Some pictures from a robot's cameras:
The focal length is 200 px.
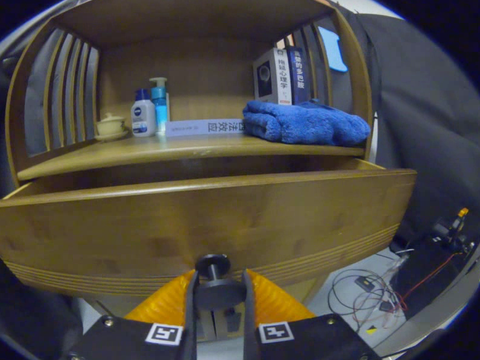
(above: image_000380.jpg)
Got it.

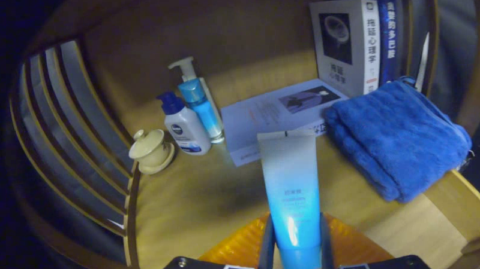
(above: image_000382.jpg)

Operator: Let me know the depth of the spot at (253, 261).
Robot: 0.077 m
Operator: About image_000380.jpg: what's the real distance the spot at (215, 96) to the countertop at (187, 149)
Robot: 0.382 m
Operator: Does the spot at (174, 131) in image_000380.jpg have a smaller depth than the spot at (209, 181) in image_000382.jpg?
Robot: no
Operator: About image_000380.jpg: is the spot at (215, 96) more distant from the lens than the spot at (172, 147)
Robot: yes
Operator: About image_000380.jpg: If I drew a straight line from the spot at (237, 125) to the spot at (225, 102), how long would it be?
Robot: 0.183 m
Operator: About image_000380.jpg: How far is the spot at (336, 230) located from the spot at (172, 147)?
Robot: 0.206 m
